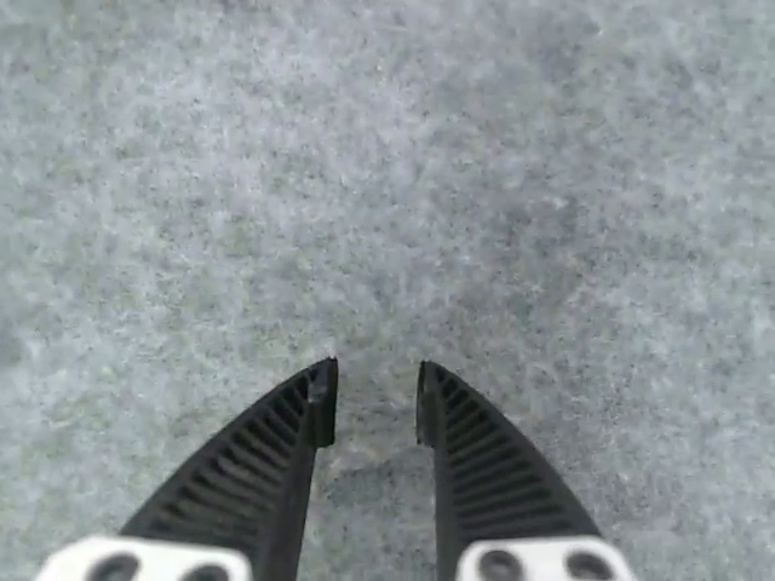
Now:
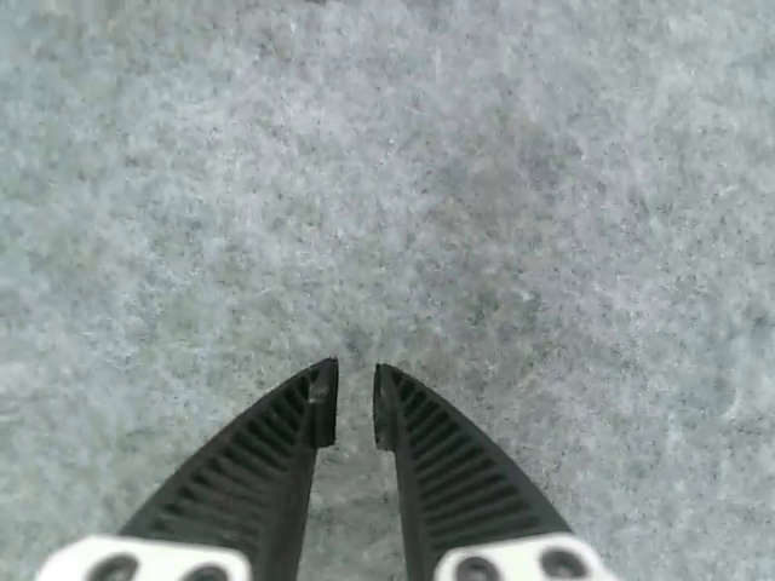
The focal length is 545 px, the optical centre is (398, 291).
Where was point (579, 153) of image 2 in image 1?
[593, 30]
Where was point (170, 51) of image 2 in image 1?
[134, 32]
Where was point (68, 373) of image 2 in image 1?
[109, 371]
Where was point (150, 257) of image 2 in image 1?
[161, 244]
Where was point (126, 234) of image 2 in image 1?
[133, 226]
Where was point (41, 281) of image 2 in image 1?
[64, 287]
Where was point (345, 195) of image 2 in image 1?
[342, 138]
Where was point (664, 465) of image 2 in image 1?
[751, 357]
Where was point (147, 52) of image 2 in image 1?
[112, 39]
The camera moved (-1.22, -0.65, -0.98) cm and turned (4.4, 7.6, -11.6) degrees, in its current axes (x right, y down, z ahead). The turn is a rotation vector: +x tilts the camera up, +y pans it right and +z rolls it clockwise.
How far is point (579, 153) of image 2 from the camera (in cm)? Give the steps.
In image 1: (593, 30)
Lens distortion: small
With the camera's turn undone = (593, 30) rotated by (-4.4, -7.6, 11.6) degrees = (551, 123)
Shift in y = 123 - 153 = -30 px
Pixels from centre = 123 - 291 = -168 px
Depth = (focal length * move down - pixels from centre * move ahead) / shift = (545 * (-0.65) - (-168) * (-0.98)) / (-30) = (-354.25 - 164.64) / (-30) = -518.89 / (-30) = 17.3 cm
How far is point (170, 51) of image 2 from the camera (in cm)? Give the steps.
In image 1: (134, 32)
Lens distortion: small
With the camera's turn undone = (134, 32) rotated by (-4.4, -7.6, 11.6) degrees = (108, 10)
Shift in x = 108 - 170 = -62 px
Pixels from centre = 108 - 398 = -290 px
Depth = (focal length * move right - pixels from centre * move ahead) / shift = (545 * (-1.22) - (-290) * (-0.98)) / (-62) = (-664.9 - 284.2) / (-62) = -949.1 / (-62) = 15.3 cm
